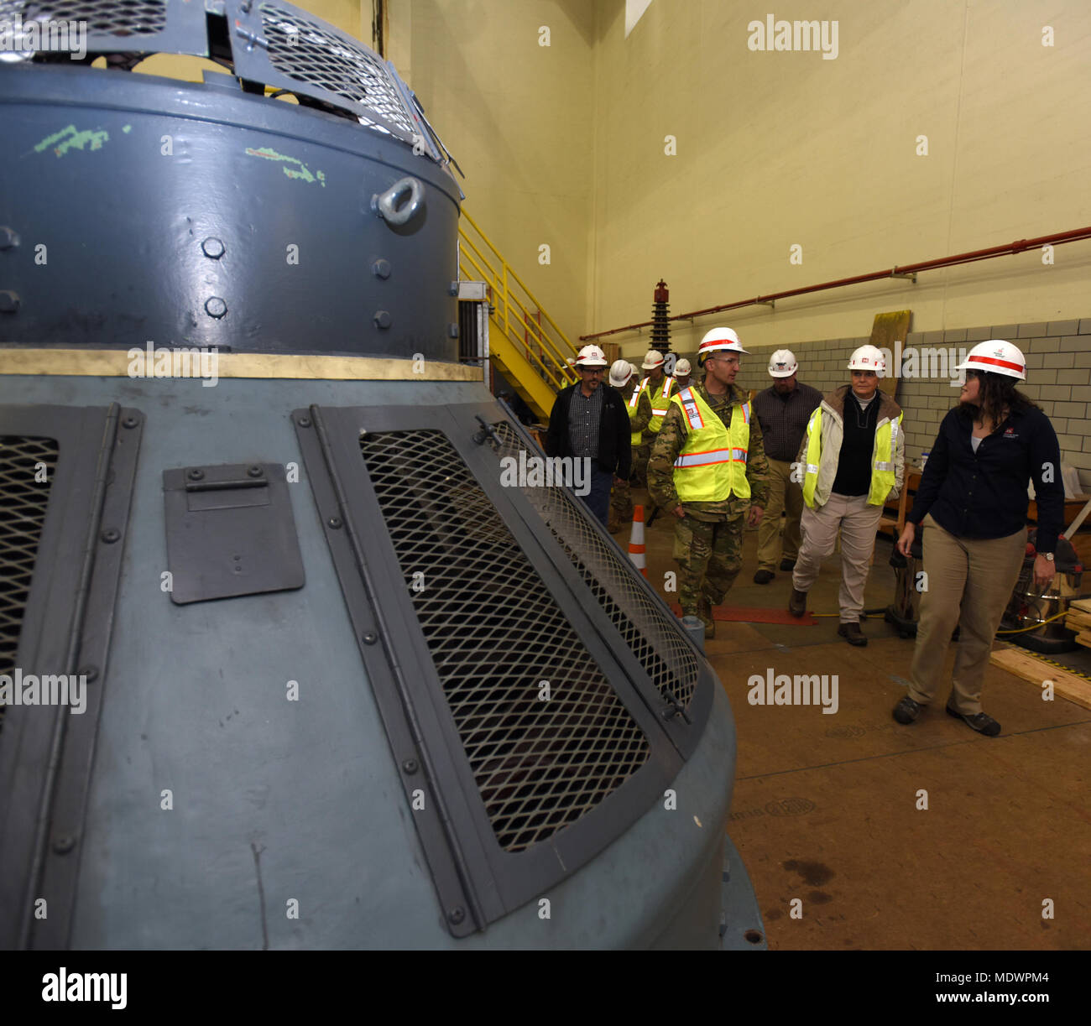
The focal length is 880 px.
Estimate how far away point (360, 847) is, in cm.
181.5
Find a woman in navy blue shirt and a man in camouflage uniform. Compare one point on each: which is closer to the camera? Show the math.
Woman in navy blue shirt: pixel (978, 526), depth ≈ 389.9 cm
Man in camouflage uniform: pixel (727, 512), depth ≈ 487.8 cm
Comparison: 389.9 < 487.8
Closer to the camera: woman in navy blue shirt
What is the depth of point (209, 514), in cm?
197.0
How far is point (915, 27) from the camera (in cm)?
672.9
